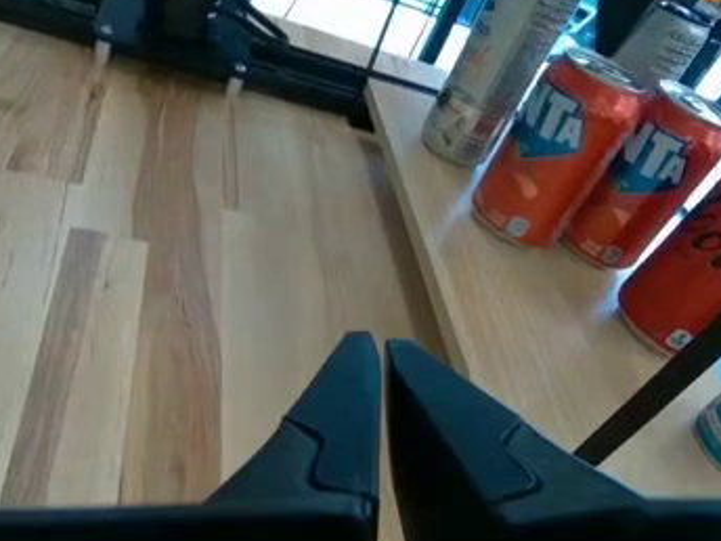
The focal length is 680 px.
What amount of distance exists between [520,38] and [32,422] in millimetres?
372

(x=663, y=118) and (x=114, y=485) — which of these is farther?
(x=663, y=118)

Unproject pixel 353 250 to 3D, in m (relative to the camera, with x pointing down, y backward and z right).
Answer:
(-0.014, -0.468, -0.005)

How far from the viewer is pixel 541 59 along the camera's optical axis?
18.48 inches

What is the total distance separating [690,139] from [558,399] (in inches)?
7.26

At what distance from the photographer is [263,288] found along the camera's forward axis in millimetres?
405

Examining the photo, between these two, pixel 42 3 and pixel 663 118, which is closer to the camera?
pixel 663 118

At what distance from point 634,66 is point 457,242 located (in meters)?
0.189

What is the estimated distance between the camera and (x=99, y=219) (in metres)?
0.393

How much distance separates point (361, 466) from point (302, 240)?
1.297ft

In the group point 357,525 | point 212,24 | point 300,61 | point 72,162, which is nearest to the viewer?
point 357,525

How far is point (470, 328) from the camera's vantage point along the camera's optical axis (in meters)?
0.381

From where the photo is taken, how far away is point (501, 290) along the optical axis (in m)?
0.421

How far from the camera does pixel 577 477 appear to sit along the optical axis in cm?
6.4

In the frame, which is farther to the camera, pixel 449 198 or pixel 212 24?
pixel 212 24

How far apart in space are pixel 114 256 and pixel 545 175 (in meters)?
0.266

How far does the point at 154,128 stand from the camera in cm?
48.3

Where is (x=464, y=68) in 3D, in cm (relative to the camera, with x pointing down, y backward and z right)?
(-14.4, -48.3, 7.3)

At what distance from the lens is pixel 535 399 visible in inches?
14.08

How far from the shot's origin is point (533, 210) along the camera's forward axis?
17.57 inches

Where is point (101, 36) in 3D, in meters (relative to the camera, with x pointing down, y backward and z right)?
(-0.178, -0.503, -0.198)

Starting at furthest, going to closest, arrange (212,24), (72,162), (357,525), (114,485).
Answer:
(212,24) → (72,162) → (114,485) → (357,525)

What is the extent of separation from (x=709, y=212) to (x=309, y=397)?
1.230ft
